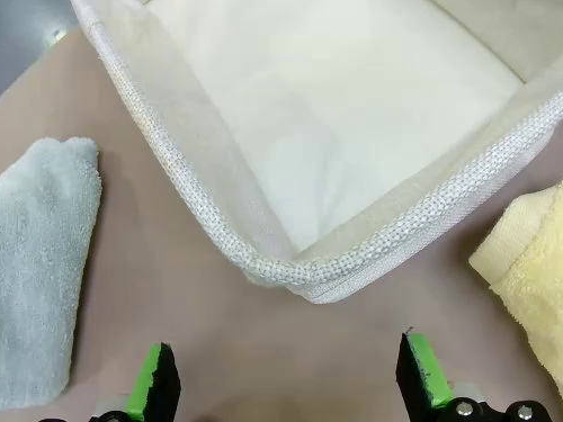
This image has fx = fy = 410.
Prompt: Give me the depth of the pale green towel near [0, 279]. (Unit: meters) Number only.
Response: 0.194

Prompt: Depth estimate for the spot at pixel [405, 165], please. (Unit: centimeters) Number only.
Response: 23.8

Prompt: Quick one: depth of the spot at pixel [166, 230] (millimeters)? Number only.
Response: 260

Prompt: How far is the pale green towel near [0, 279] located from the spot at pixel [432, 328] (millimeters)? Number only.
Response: 258

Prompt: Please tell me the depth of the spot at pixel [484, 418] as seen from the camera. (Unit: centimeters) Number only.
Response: 8.9

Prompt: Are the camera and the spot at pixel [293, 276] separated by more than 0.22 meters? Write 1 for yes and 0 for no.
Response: 0

